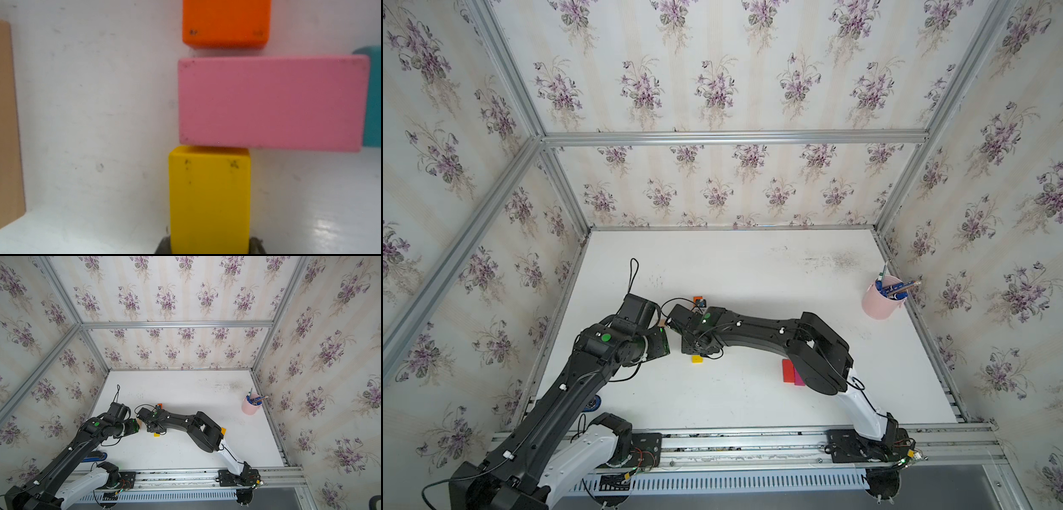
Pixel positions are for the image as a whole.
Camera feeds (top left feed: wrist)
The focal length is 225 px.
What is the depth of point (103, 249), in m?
0.10
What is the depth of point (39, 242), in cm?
10.9
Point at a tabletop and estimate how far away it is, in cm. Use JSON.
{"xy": [92, 97], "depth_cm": 9.2}
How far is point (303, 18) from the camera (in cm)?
7.7
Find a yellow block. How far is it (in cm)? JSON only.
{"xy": [209, 197], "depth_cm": 8.0}
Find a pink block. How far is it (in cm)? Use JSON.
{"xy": [270, 104], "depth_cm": 7.3}
